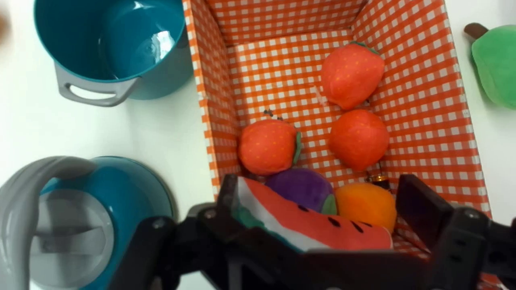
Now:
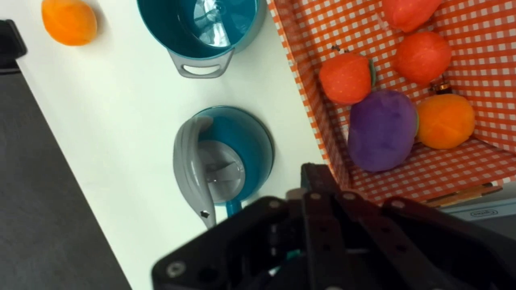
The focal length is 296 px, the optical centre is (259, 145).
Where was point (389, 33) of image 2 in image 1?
[327, 109]
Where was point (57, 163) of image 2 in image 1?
out of view
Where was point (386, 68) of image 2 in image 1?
[320, 146]
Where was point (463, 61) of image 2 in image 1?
[401, 148]
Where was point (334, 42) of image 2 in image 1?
[268, 107]
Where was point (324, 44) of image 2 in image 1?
[257, 106]
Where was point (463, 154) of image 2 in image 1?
hidden
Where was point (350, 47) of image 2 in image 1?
[284, 115]
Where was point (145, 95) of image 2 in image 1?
[27, 127]
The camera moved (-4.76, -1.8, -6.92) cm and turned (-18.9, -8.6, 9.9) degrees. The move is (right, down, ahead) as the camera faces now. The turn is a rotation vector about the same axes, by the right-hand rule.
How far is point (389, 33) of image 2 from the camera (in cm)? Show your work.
In image 1: (327, 109)
Lens distortion: small
With the camera's turn undone = (327, 109) rotated by (18.9, 8.6, -9.9) degrees = (369, -21)
Disparity in y = -21 - 33 = -54 px
Pixels from centre = -21 - 145 = -166 px
Depth = (focal length × move down - pixels from centre × move ahead) / disparity = (296 × (-1.8) - (-166) × (-6.92)) / (-54) = (-532.8 - 1148.72) / (-54) = -1681.52 / (-54) = 31.1 cm
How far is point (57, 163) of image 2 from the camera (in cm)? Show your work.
In image 1: out of view, so can't triangulate
Estimated depth ≈ 93.9 cm
